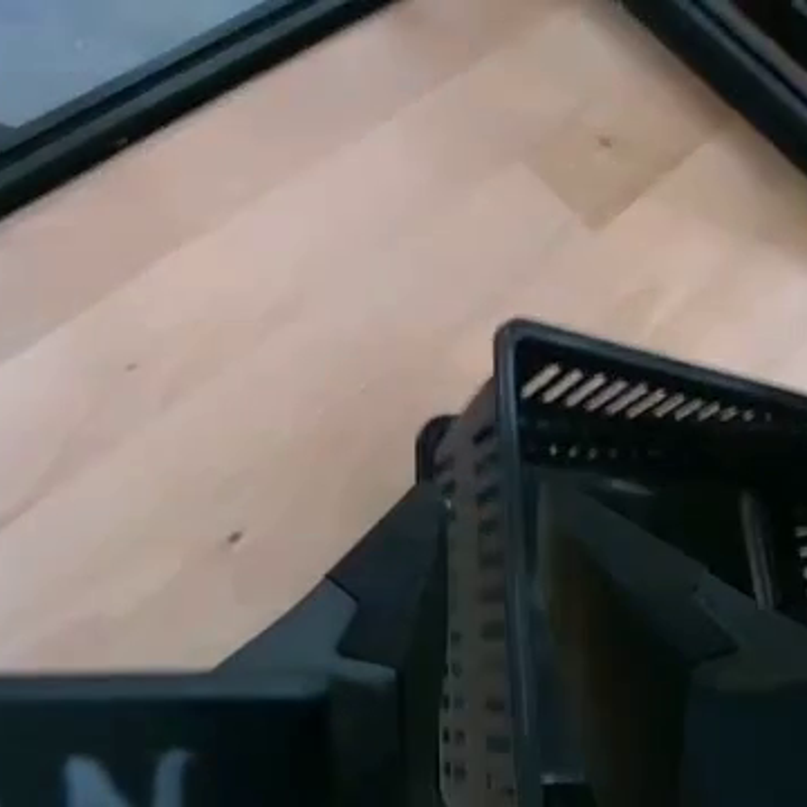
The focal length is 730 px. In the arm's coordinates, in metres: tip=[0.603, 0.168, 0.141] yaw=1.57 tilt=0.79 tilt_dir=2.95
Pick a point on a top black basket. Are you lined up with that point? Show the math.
Top black basket: at (792, 552)
Spot straight below the gripper: (386, 634)
Error right in the picture ≈ 0.140 m
Error up in the picture ≈ 0.028 m
Picture right, in the arm's axes = (cos(yaw), sin(yaw)) = (cos(1.57), sin(1.57)) = (0.001, 1.000)
Picture up, in the arm's axes = (-sin(yaw), cos(yaw)) = (-1.000, 0.001)
Move = error right * picture right + error up * picture up = 0.140 * (0.001, 1.000) + 0.028 * (-1.000, 0.001) = (-0.028, 0.140) m
Goal = tip + move = (0.603, 0.168) + (-0.028, 0.140) = (0.575, 0.308) m
Distance to move = sqrt((-0.028)^2 + 0.140^2) = 0.143 m
Lined up (within 0.02 m)? 0.143 >= 0.02, so no
